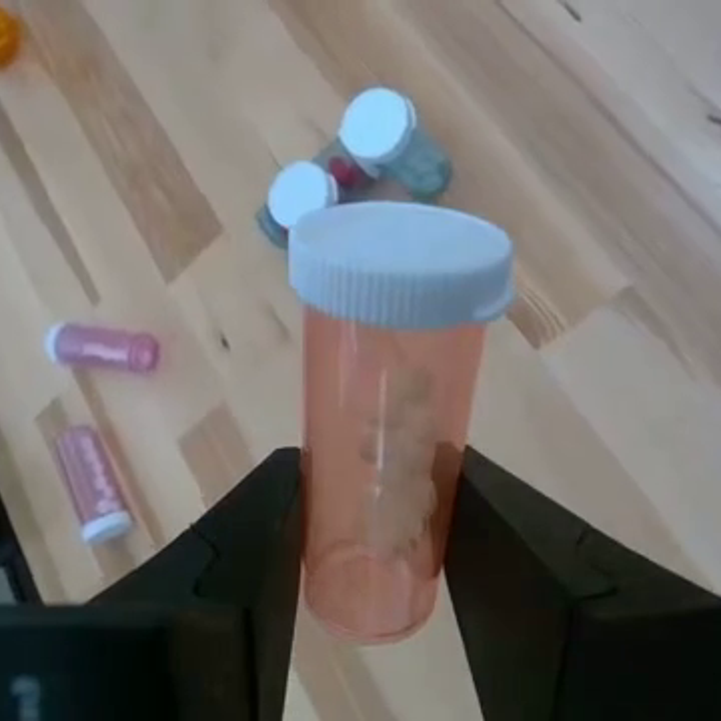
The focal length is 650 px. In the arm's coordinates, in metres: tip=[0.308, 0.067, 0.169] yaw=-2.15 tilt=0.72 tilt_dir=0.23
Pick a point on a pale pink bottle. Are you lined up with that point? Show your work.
Pale pink bottle: at (387, 433)
Going straight down, the gripper lands at: (565, 454)
Offset right in the picture ≈ 0.016 m (measured parallel to the ground, though from here the point appears left of the landing spot)
Offset up in the picture ≈ 0.007 m
Picture right, in the arm's axes = (cos(yaw), sin(yaw)) = (cos(-2.15), sin(-2.15)) = (-0.547, -0.837)
Picture up, in the arm's axes = (-sin(yaw), cos(yaw)) = (0.837, -0.547)
Move = offset right × picture right + offset up × picture up = 0.016 × (-0.547, -0.837) + 0.007 × (0.837, -0.547) = (-0.003, -0.017) m
New position = tip + move = (0.308, 0.067) + (-0.003, -0.017) = (0.305, 0.050) m
Distance to move = √((-0.003)² + (-0.017)²) = 0.017 m
Lined up (within 0.02 m)? 0.017 < 0.02, so yes
